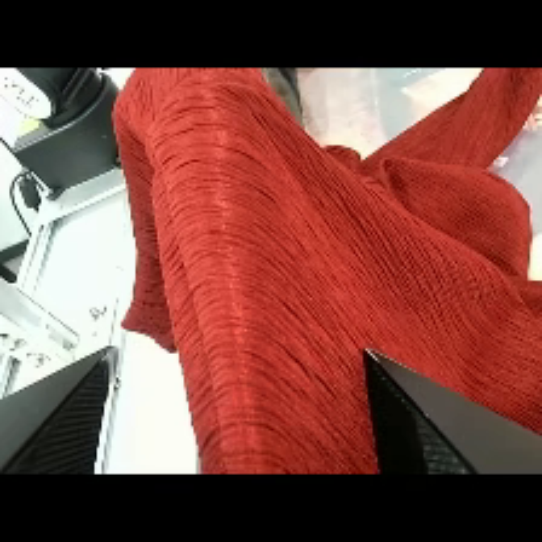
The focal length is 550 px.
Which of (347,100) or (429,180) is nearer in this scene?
(429,180)

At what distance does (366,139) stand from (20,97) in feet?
1.222

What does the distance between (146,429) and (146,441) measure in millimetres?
10

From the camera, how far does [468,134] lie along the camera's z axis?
45.3 centimetres

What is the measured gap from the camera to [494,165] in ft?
1.426

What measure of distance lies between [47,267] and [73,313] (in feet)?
0.352

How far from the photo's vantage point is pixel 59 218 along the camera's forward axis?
0.689 meters

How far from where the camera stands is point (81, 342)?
1.715ft

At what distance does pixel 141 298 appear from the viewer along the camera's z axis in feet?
1.047

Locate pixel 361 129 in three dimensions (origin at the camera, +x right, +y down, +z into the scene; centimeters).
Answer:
(12.5, -16.8, 54.5)

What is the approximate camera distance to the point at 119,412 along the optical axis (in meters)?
0.450

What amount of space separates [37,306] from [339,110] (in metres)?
0.363

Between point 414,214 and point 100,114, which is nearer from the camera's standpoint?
point 414,214

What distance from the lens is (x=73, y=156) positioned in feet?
2.232

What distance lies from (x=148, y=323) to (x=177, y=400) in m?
0.110

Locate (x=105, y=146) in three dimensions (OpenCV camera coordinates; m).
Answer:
(-0.158, -0.190, 0.682)

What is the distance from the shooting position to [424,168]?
43.0 cm

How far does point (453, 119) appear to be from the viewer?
0.466 metres

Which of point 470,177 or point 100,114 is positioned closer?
point 470,177

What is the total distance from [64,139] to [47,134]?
0.019 metres

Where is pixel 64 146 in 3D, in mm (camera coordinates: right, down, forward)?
(-205, -186, 668)
